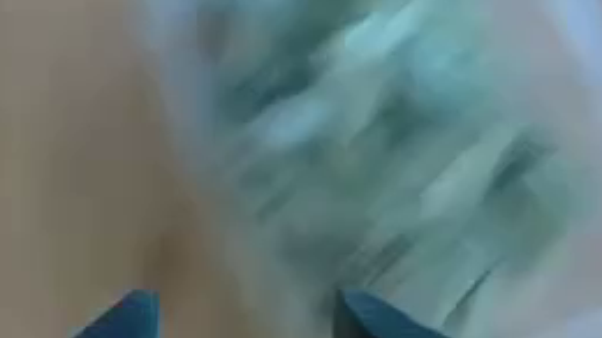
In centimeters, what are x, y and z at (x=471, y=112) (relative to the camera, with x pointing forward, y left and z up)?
(17.9, -3.8, 1.3)

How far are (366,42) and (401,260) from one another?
49 millimetres

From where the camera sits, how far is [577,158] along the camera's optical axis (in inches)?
9.00

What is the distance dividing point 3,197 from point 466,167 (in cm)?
11.8

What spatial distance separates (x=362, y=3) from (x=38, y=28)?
96 millimetres

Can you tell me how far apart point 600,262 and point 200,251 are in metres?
0.109

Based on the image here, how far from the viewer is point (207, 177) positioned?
0.207 metres

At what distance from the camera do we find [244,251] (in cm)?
20.2

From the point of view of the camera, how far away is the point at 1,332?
182mm

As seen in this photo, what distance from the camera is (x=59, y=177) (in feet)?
0.653

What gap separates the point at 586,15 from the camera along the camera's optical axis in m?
0.247

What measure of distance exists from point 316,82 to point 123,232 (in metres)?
0.067

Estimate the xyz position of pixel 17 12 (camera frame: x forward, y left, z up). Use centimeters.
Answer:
(21.3, 8.3, 4.6)

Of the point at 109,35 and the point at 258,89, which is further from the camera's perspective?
the point at 109,35

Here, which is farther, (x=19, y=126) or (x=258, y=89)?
(x=19, y=126)

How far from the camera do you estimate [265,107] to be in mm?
174

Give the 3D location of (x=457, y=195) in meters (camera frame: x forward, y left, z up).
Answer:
(0.175, -0.034, -0.006)

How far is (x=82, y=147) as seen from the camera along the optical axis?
20.3 cm

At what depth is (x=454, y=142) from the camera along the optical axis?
0.176 metres

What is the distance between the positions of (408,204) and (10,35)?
12.3 centimetres
